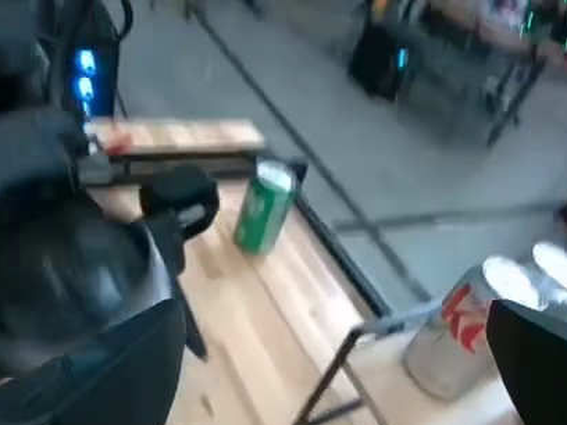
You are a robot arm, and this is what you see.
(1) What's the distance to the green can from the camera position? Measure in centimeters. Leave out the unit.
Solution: 58.9
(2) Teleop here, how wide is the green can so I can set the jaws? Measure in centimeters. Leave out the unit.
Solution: 6.0
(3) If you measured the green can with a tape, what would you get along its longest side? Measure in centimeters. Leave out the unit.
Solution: 13.6
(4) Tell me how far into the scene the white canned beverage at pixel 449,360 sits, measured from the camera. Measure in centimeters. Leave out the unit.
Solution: 36.1
